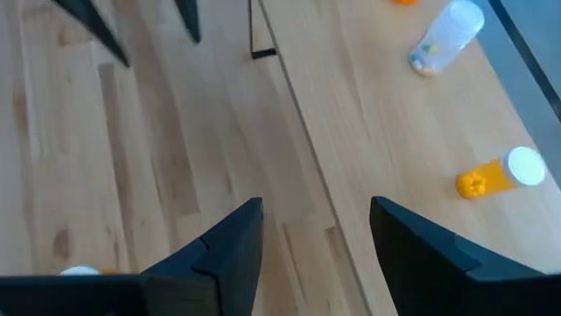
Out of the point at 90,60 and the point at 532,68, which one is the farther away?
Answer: As for the point at 90,60 and the point at 532,68, the farther away is the point at 532,68.
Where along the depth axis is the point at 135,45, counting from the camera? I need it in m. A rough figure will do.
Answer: The range from the camera to the point at 135,45 is 0.44 m.
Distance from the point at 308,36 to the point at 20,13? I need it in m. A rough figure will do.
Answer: The point at 20,13 and the point at 308,36 sit about 0.42 m from each other.
